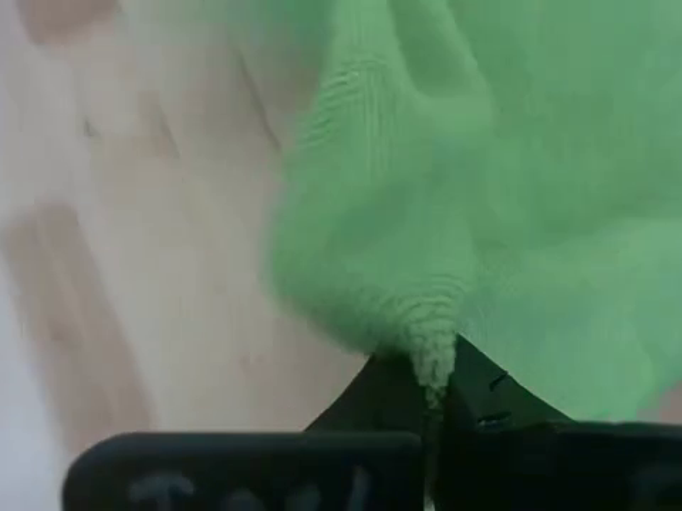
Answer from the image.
Determine whether the surface at [600, 356] is positioned farther from the camera than the surface at [164, 33].

No.

Is the surface at [421, 406] more than 10 cm from where the picture was taken?

No.

Would you say the surface at [47, 408] sits under 50 cm away from the camera?

Yes.

Range to the surface at [304, 341]?

About 19.4 cm.

Find the depth of the surface at [681, 405].

About 17.0 cm.

